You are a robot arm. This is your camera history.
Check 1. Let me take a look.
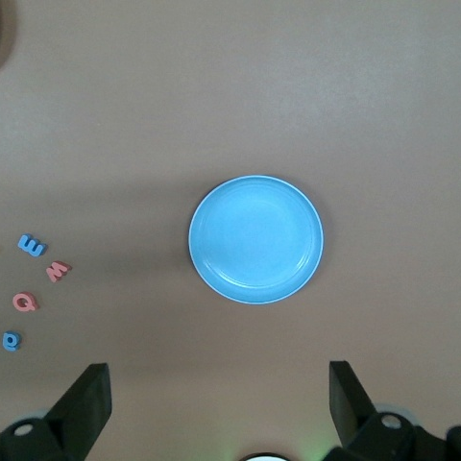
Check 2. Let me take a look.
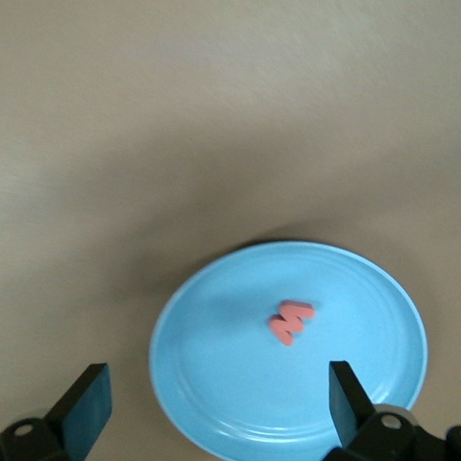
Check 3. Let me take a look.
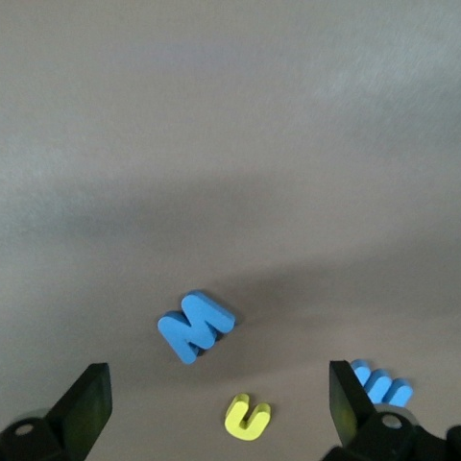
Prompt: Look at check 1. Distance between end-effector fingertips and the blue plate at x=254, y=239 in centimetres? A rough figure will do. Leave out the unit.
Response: 41

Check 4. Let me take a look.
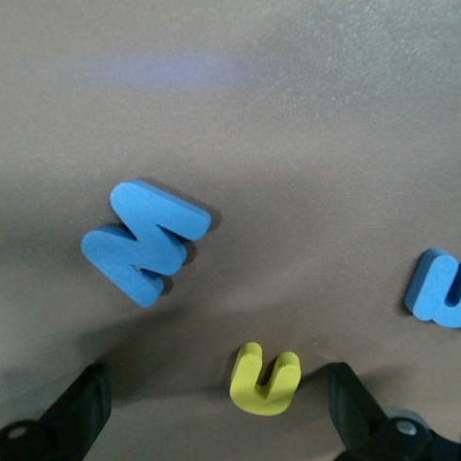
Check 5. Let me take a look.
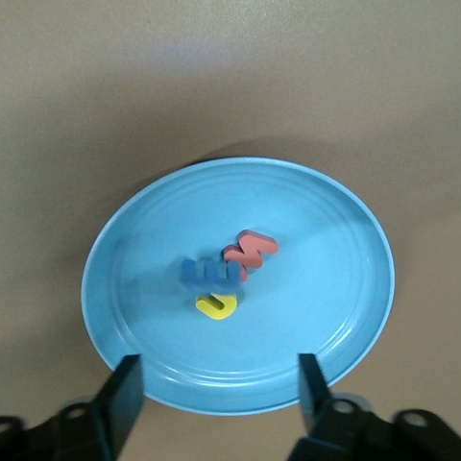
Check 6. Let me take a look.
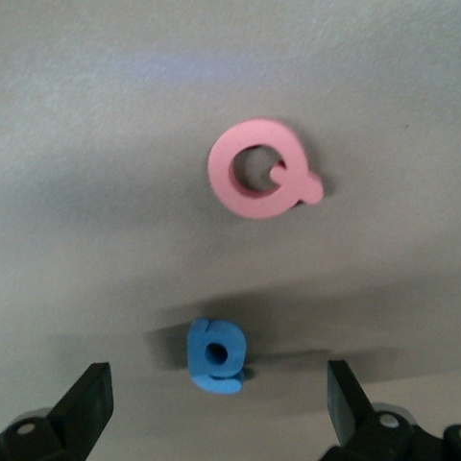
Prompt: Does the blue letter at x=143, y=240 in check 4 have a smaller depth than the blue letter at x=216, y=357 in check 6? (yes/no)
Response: Yes

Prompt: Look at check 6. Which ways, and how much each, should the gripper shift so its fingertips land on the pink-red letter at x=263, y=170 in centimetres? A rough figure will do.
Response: right by 2, up by 8 and back by 3

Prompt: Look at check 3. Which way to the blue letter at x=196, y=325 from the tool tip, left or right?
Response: left

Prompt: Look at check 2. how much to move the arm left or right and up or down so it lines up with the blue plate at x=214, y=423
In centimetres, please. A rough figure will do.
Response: left by 1 and down by 11

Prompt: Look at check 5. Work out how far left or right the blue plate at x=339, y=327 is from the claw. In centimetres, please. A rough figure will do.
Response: right by 8

